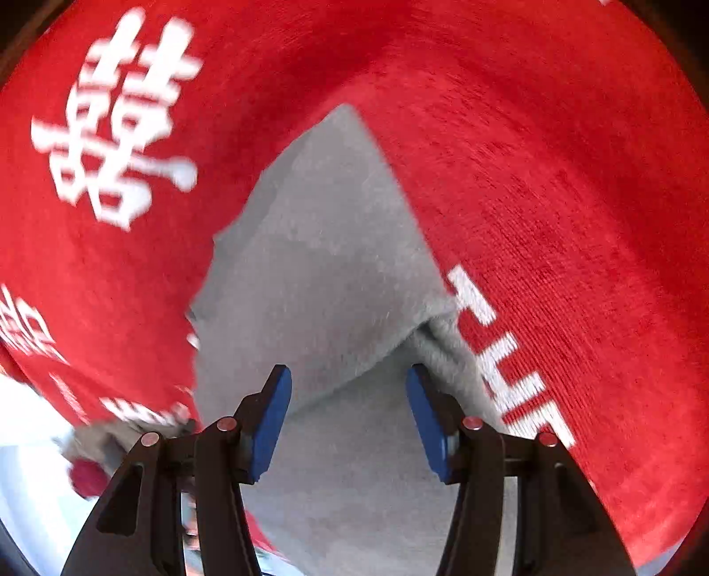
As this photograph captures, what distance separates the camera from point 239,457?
0.067 meters

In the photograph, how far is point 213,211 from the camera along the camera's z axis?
8.71 inches

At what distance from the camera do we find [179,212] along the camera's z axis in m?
0.199

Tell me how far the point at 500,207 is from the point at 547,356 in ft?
0.226

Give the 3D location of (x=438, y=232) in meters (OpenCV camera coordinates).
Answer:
(0.042, -0.033, 0.124)

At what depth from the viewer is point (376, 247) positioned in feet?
0.461

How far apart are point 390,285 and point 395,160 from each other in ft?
0.236

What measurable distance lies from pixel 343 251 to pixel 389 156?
0.063 metres

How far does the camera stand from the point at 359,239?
0.147 meters

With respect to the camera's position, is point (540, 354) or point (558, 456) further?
point (540, 354)

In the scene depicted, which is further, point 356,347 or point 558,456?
point 356,347

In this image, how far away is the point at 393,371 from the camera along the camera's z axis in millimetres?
130

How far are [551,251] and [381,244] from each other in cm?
8.4

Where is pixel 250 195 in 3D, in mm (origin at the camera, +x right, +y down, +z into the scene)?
(-91, -96, 224)

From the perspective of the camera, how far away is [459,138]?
11.8 cm

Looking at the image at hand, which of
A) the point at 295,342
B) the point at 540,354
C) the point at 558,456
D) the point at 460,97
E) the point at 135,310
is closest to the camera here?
the point at 558,456

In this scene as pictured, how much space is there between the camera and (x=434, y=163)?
0.413 ft

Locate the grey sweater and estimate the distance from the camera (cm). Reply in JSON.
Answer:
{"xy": [319, 266], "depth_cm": 16.4}
